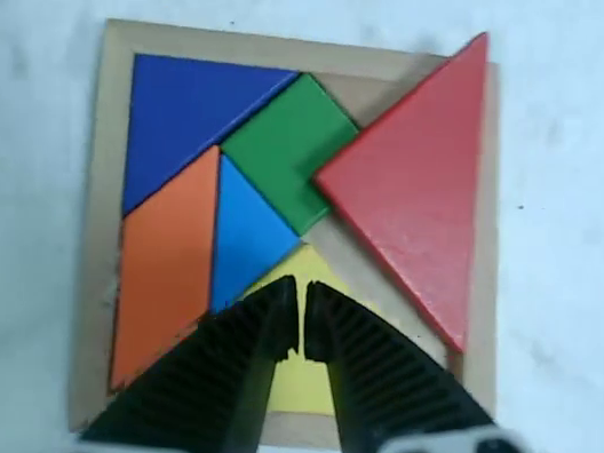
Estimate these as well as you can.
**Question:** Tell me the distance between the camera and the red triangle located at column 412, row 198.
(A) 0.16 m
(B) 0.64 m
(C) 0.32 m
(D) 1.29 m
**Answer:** (A)

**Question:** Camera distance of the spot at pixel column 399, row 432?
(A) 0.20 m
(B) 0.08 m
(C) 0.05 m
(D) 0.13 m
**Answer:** (B)

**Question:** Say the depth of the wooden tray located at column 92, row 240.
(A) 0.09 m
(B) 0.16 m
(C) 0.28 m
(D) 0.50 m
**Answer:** (B)

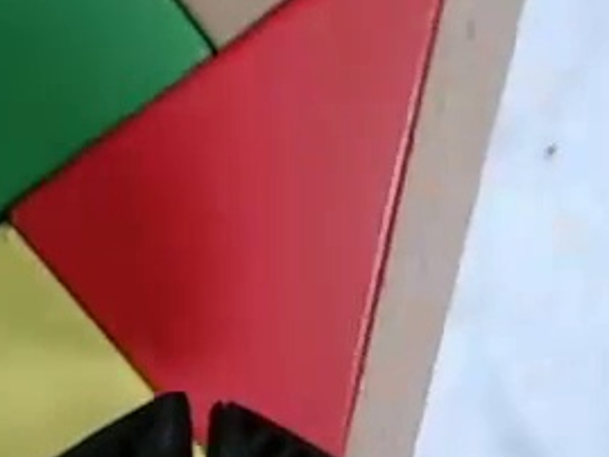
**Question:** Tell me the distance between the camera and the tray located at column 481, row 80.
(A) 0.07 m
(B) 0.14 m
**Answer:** (B)

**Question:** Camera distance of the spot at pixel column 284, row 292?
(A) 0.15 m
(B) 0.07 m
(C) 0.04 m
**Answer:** (A)

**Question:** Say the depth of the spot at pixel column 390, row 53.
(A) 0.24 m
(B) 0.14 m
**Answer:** (B)

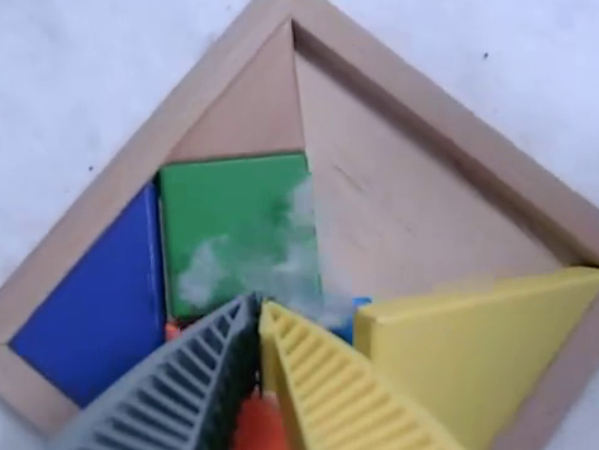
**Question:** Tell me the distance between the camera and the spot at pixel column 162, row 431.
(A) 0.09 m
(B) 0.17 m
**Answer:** (A)

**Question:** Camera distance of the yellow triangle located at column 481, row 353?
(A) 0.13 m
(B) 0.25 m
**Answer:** (A)

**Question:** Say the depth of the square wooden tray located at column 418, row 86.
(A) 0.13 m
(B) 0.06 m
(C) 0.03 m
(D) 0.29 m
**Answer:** (A)

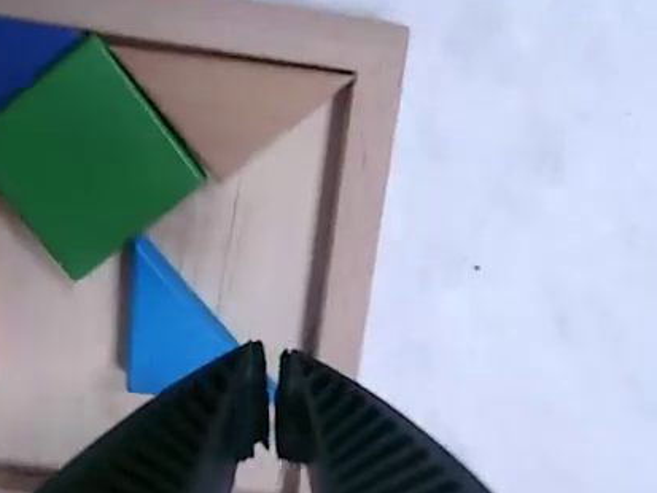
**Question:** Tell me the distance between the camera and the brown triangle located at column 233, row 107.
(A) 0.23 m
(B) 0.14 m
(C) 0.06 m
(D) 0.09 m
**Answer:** (B)

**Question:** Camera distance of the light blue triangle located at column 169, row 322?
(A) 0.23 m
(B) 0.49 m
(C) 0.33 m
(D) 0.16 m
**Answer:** (D)

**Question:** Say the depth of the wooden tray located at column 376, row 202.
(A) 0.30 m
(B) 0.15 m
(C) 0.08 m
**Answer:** (B)

